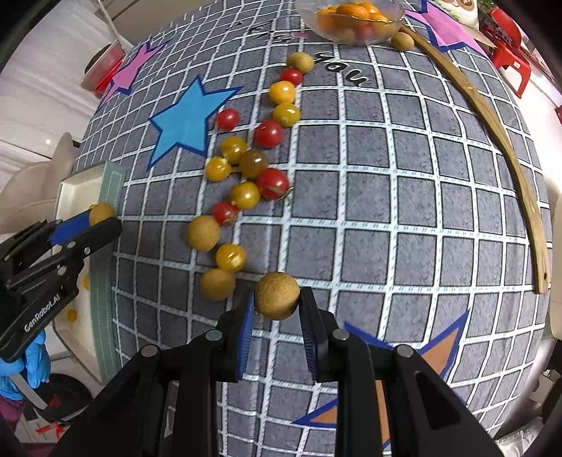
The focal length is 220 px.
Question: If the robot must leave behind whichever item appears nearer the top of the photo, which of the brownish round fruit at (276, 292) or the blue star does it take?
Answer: The brownish round fruit.

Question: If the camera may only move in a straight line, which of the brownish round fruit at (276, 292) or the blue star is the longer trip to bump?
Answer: The blue star.

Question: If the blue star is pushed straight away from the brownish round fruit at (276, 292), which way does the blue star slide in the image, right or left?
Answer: Left.

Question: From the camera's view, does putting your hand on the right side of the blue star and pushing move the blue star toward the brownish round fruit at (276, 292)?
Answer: No.

